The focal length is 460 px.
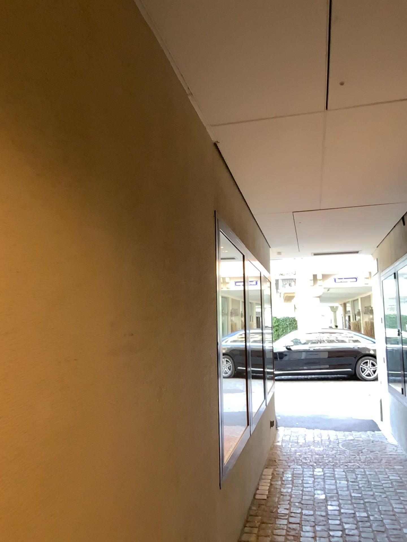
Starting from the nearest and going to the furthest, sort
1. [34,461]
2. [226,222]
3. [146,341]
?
1. [34,461]
2. [146,341]
3. [226,222]

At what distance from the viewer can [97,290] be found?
1.24 m

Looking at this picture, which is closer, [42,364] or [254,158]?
[42,364]

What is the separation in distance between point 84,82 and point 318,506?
12.1 ft

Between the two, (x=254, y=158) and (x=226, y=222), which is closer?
(x=254, y=158)

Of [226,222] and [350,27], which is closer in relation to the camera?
[350,27]

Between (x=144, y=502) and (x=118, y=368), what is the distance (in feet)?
1.60

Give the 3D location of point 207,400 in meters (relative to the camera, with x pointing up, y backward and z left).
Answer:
(-0.67, -2.35, -0.02)

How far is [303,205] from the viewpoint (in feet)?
14.2

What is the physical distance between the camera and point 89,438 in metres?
1.15

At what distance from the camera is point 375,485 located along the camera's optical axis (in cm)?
420

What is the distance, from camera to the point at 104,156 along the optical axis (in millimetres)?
1313

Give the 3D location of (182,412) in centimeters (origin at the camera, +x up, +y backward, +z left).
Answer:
(-61, -195, 9)

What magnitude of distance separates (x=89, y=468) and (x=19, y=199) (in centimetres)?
68

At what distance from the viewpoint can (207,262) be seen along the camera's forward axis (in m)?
2.49

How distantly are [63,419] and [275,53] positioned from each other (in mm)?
1603

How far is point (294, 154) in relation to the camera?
9.76 feet

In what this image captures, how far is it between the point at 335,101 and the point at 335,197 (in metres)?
1.80

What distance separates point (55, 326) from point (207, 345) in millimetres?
1467

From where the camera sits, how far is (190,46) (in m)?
1.83

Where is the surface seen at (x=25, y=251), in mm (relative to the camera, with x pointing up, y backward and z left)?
(36, -934, 366)

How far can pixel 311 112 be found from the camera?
240 cm

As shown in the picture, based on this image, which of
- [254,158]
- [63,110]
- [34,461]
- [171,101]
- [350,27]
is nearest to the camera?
[34,461]
